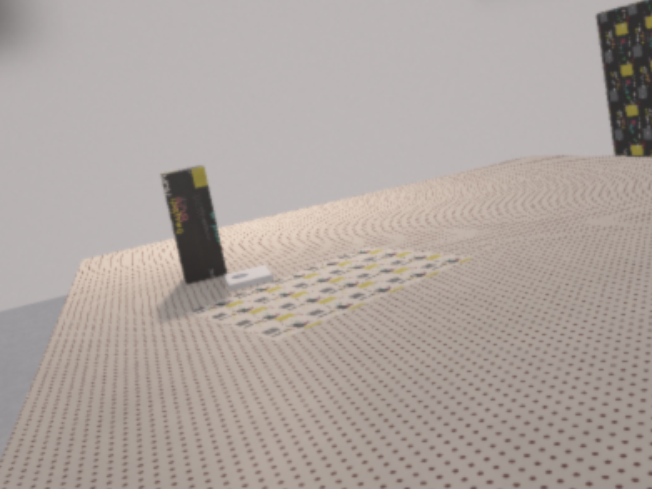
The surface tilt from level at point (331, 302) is 0°.
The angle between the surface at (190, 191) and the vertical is 0°.
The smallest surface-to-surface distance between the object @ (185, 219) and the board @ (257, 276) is 3.3 cm.
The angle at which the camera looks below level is 11°.
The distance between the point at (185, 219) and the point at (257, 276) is 14.7 cm.
